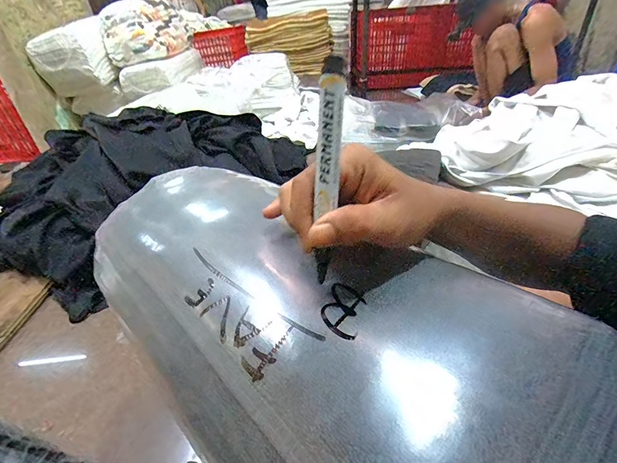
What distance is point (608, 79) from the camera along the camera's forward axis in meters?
1.160

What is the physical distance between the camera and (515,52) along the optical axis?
142.6cm

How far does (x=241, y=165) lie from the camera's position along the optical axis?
120.5 cm

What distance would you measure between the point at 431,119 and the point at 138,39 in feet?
5.999

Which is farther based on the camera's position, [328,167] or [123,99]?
[123,99]

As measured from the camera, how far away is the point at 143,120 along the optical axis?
4.048 ft

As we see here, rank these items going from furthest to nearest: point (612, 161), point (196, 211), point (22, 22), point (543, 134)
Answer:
point (22, 22), point (543, 134), point (612, 161), point (196, 211)

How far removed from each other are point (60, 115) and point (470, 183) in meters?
2.472

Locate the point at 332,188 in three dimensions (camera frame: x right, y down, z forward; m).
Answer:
(0.015, -0.026, 0.200)

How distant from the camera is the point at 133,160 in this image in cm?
106.8

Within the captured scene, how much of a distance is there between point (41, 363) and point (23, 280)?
357 mm

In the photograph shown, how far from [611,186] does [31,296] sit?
1628 mm

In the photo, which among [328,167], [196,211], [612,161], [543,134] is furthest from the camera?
[543,134]

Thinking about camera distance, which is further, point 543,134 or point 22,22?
point 22,22

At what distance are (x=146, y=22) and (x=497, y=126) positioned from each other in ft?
6.989

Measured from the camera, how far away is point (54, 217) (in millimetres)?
1032

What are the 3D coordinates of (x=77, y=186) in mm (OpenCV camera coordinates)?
(-744, -144, 1060)

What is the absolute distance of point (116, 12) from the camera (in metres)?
2.008

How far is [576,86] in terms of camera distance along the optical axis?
1143mm

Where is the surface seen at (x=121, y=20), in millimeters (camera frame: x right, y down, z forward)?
(-1150, -1296, 2020)

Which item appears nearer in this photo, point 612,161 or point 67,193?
point 612,161

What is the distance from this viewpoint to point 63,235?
39.48 inches

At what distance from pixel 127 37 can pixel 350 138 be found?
1584mm
